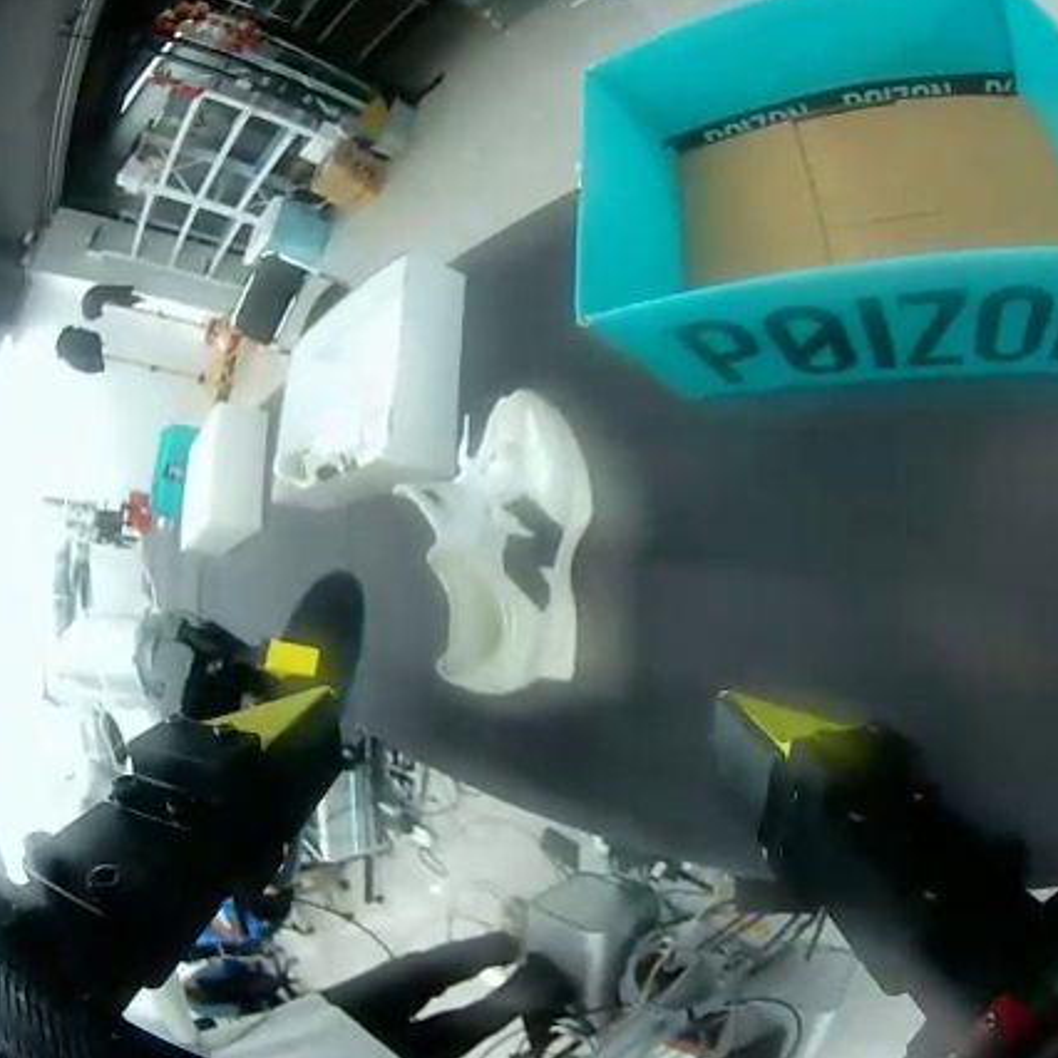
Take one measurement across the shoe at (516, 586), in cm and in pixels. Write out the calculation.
Actual size ≈ 23.3 cm
Opposite edges: (482, 437), (538, 679)
Apparent size = sqrt((538 - 482)^2 + (679 - 437)^2) = 248 px
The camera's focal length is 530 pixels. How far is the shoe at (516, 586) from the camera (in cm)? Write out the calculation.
Depth = focal length * actual size / apparent size = 530 * 23.3 / 248 = 49.8 cm
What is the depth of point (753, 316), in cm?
27.0
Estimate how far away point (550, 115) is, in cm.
178.0
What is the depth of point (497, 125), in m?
2.023
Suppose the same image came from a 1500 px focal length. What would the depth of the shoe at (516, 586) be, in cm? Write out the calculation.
Depth = focal length * actual size / apparent size = 1500 * 23.3 / 248 = 140.9 cm
